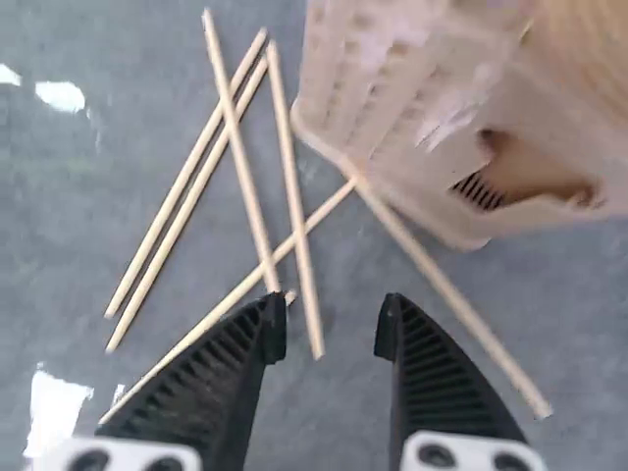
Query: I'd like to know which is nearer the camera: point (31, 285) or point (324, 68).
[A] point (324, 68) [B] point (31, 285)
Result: A
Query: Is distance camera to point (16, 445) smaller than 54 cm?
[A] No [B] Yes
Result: B
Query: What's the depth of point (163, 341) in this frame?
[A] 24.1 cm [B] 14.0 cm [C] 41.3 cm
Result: A
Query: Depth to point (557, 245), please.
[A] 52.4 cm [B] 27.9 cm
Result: B
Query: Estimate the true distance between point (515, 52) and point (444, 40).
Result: 2.0 cm.
